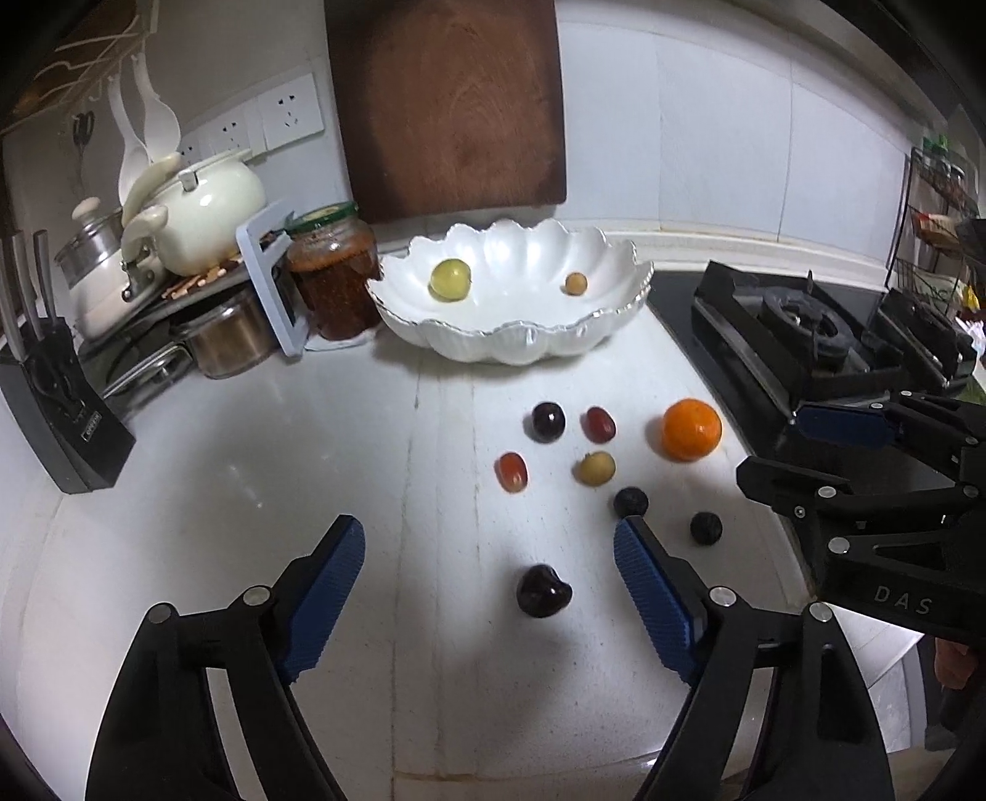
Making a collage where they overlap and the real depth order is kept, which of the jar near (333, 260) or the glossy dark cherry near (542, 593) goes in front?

the glossy dark cherry

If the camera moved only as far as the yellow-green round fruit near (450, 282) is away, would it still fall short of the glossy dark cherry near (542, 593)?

no

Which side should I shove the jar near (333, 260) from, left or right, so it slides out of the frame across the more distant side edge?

left

